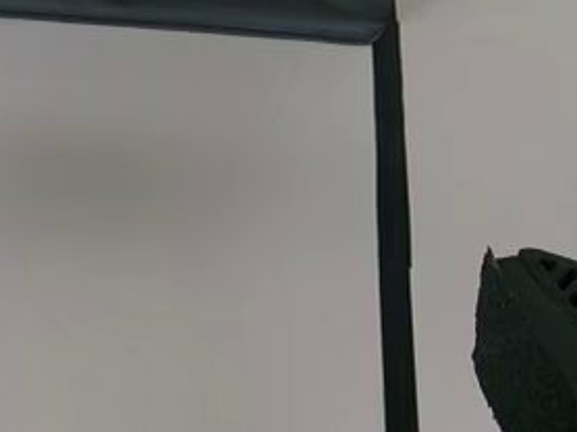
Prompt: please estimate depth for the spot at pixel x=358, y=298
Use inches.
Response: 18.3 inches

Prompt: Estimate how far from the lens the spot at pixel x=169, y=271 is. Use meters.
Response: 0.460 meters

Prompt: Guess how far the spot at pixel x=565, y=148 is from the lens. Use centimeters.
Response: 52.3 centimeters

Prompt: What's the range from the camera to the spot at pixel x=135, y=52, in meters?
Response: 0.522 meters

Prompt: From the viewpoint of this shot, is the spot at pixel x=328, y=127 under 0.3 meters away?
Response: no

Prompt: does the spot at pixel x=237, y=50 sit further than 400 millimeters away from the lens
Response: yes

